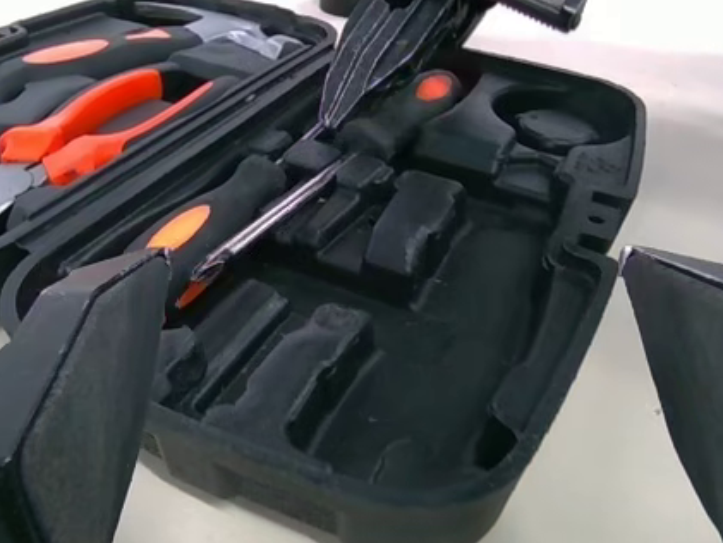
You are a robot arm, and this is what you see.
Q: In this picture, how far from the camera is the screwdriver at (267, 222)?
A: 20.2 centimeters
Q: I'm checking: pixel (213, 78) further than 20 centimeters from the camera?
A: yes
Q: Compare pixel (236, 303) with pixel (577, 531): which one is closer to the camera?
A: pixel (577, 531)
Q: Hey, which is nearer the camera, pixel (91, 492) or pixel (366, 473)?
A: pixel (91, 492)
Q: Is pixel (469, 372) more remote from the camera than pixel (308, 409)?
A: yes
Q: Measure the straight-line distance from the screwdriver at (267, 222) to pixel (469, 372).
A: 7.3 centimeters
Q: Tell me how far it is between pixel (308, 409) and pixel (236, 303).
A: 4.4 centimeters
